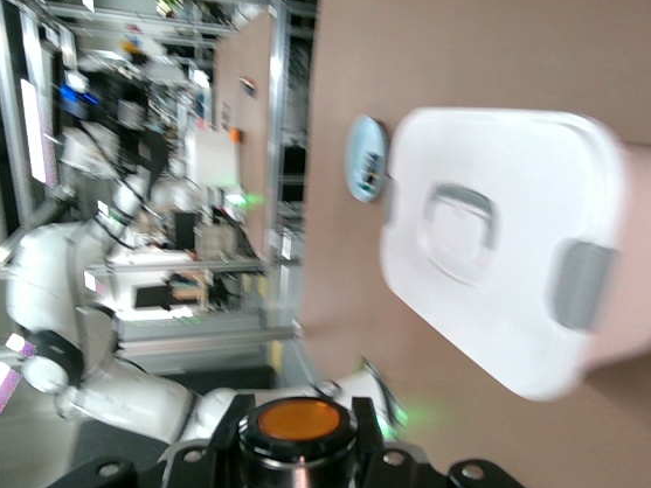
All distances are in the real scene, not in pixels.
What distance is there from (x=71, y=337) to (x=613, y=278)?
0.715 metres

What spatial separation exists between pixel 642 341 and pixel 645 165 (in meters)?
0.158

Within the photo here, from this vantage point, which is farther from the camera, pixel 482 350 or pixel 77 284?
pixel 77 284

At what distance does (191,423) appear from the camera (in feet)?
2.661

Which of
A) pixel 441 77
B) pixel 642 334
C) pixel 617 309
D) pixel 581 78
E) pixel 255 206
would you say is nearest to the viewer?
pixel 617 309

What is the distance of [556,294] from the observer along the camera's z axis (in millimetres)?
335

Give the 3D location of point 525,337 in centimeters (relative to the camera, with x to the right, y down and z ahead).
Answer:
(16.6, 7.8, 36.8)

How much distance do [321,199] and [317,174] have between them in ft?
0.286

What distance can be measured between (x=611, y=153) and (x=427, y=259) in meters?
0.242

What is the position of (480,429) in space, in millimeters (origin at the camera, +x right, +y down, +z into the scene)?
(230, 274, 653)

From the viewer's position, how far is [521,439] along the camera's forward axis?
574mm

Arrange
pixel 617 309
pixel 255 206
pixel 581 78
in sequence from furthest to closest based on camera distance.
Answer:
pixel 255 206, pixel 581 78, pixel 617 309

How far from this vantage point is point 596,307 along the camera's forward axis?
0.313 meters

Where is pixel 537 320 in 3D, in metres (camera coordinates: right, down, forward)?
(0.169, 0.061, 0.355)

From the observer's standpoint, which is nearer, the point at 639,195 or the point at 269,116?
the point at 639,195

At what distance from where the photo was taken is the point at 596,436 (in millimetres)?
469

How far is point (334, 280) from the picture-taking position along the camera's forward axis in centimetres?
126.0

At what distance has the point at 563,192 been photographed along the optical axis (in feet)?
1.070

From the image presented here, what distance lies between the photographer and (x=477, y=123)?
1.360ft

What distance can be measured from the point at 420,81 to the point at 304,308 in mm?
954

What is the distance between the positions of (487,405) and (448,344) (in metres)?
0.123

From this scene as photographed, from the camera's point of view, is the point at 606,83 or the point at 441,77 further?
the point at 441,77

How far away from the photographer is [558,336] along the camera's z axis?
13.25 inches
